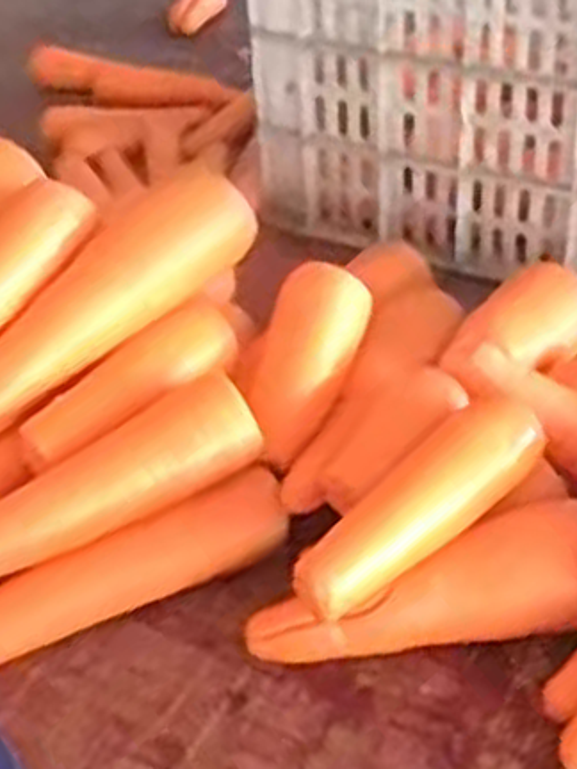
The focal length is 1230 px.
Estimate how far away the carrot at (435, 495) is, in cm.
57.3
